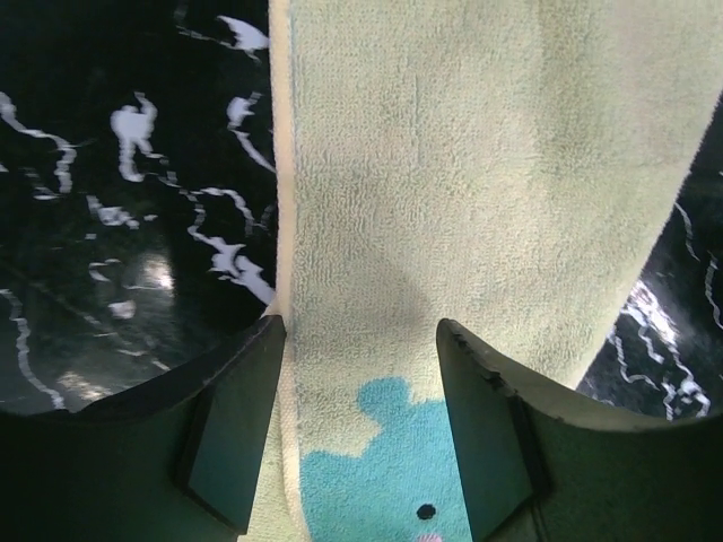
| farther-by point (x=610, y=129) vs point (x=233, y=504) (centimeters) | 6 |
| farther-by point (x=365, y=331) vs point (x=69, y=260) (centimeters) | 3 |
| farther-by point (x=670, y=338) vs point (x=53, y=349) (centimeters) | 7 |
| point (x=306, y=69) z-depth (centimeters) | 13 |
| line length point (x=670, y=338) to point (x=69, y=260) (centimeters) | 25 |
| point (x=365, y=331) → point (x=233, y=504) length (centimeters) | 7 |
